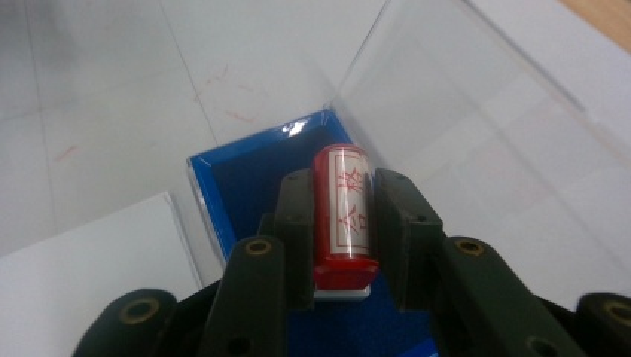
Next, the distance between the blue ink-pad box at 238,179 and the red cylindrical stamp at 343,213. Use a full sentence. The straight-line distance between the blue ink-pad box at 238,179 and the red cylindrical stamp at 343,213 is 0.088 m.
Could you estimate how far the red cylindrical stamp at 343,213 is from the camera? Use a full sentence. The distance from the camera to the red cylindrical stamp at 343,213 is 0.091 m.
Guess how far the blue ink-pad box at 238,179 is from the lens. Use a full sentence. The estimated depth of the blue ink-pad box at 238,179 from the camera is 0.165 m.
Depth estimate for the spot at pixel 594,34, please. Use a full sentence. The camera is separated from the spot at pixel 594,34 by 0.252 m.
